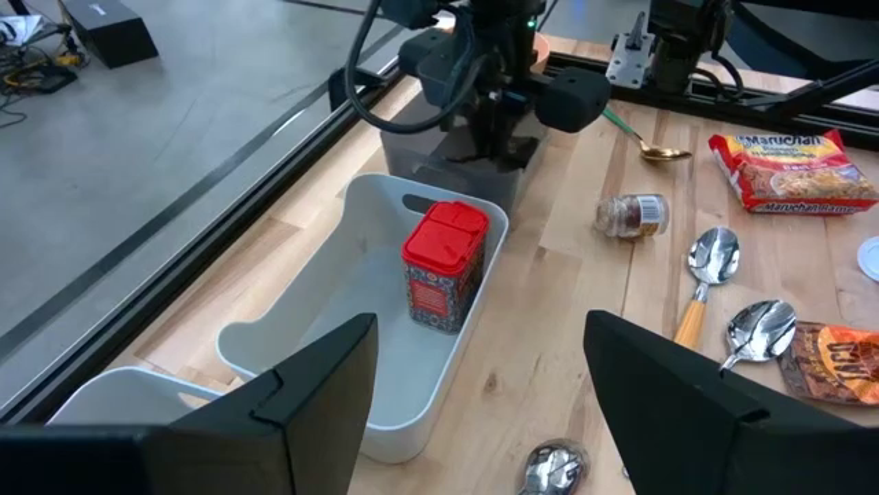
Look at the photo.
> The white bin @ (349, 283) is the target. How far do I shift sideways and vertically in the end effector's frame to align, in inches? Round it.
4 in left and 4 in down.
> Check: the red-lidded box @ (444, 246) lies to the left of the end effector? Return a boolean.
True
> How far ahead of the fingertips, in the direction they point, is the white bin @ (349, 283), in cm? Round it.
About 26 cm.
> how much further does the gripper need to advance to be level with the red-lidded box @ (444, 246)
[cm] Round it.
About 20 cm.
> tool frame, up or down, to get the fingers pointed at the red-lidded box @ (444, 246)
Down.
